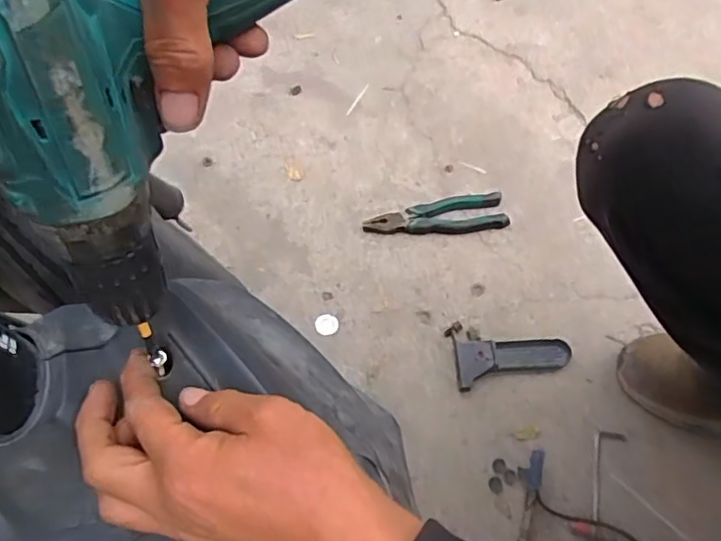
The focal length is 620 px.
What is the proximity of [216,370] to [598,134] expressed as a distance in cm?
31.2

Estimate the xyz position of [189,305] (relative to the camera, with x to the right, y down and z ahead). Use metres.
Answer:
(-0.101, 0.021, 0.364)

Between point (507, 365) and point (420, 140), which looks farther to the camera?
point (420, 140)

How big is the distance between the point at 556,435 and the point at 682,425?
0.457 ft

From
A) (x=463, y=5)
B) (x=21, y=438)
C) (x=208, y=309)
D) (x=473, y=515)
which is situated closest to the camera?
(x=21, y=438)

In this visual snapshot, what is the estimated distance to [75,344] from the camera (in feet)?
1.105

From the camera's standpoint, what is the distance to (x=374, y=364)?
0.745 meters

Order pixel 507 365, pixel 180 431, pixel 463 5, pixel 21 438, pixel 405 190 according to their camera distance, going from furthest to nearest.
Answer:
pixel 463 5 > pixel 405 190 > pixel 507 365 > pixel 21 438 > pixel 180 431

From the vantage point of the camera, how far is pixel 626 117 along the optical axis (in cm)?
42.5

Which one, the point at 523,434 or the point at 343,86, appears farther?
the point at 343,86

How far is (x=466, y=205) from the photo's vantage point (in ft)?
2.791

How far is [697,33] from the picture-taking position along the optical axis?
3.397ft

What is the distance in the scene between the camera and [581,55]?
1016 mm

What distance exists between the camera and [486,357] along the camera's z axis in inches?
28.37

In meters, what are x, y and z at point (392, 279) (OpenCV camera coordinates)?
(0.042, 0.011, 0.799)

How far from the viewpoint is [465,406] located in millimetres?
706

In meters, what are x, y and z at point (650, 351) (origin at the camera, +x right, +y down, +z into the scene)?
(0.330, 0.092, 0.703)

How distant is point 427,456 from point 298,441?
1.413 ft

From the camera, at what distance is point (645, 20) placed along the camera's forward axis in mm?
1054

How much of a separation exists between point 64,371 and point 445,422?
18.14 inches

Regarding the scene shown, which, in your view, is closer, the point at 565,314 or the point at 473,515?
the point at 473,515

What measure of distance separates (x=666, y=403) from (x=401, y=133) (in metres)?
0.507

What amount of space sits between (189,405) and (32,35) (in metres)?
0.196
